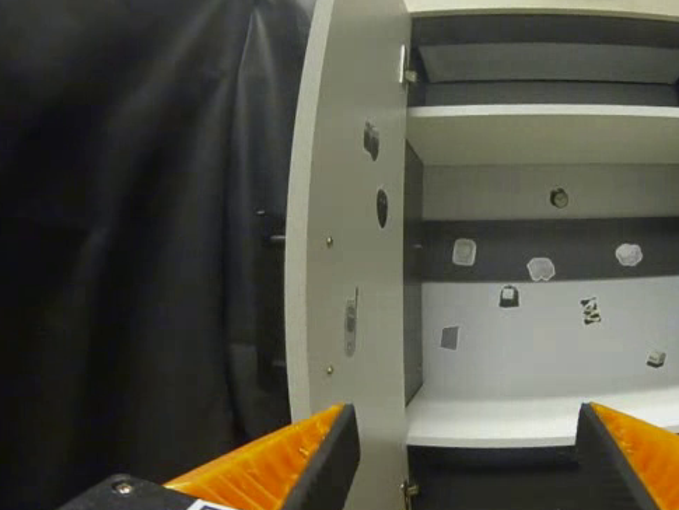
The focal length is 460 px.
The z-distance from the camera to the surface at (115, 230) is 25.9 inches.
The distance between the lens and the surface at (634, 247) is 24.5 inches.
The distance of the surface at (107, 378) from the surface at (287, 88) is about 29.3 inches.
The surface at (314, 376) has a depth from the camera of 10.4 inches.
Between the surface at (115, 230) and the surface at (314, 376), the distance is 21.2 inches.
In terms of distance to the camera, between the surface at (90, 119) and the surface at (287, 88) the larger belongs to the surface at (287, 88).
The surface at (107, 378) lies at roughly 24.3 inches from the camera.
